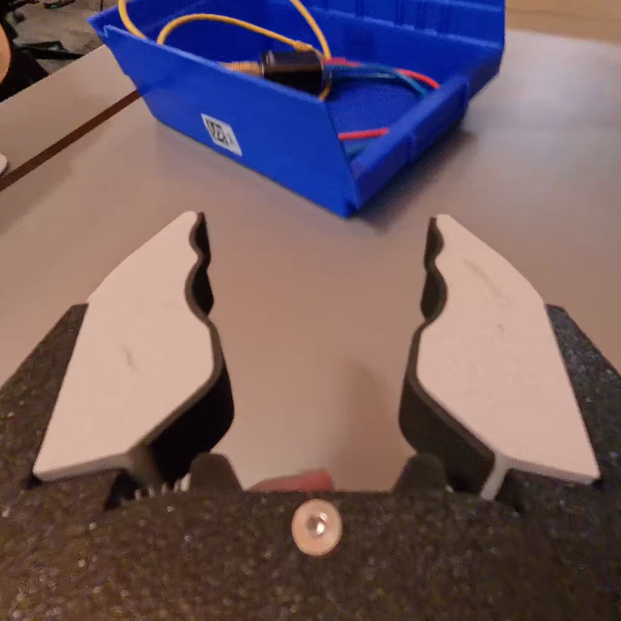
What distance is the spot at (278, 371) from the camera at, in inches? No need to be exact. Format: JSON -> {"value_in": 10}
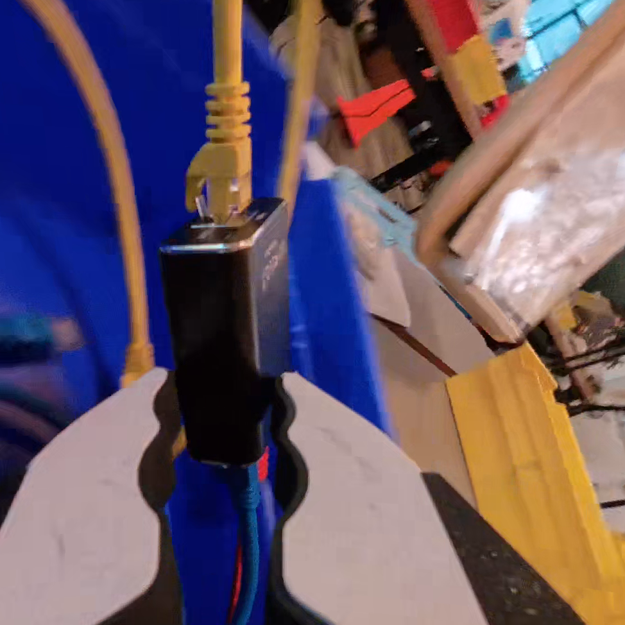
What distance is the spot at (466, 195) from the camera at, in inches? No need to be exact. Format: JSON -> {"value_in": 15}
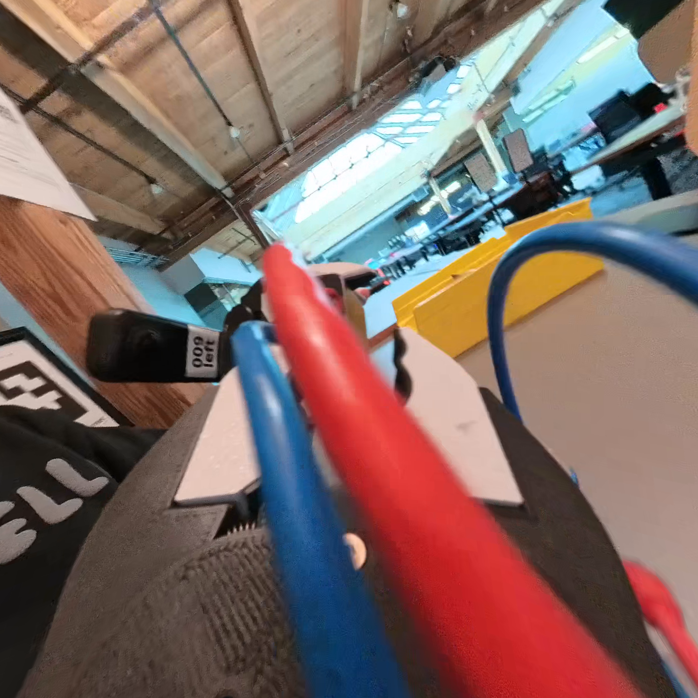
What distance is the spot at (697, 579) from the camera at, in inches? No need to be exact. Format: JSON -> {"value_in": 5}
